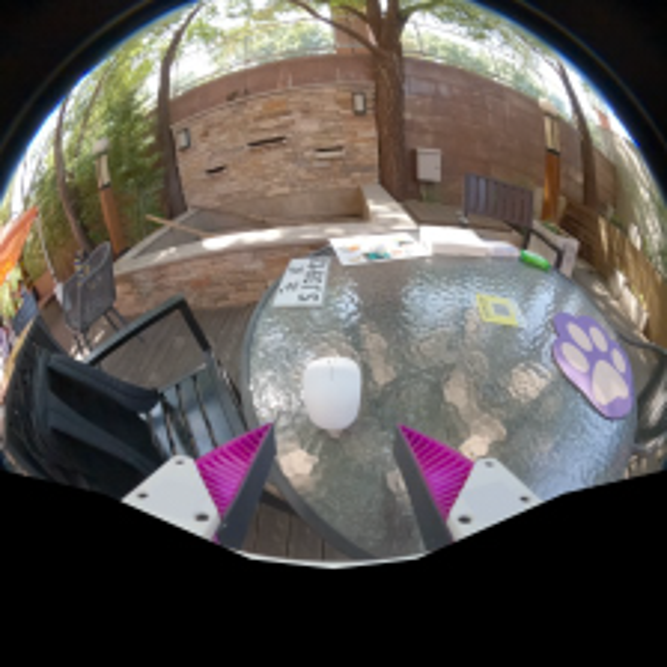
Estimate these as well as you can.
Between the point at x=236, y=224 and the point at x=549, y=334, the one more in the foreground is the point at x=549, y=334.
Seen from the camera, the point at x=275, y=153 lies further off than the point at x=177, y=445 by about 77.6 inches.
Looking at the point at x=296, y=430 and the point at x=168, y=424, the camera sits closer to the point at x=296, y=430.
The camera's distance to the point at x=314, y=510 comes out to 7.5 inches.
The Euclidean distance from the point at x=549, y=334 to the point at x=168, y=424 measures 35.7 inches.
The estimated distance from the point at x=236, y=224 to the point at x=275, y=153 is 42.6 inches.
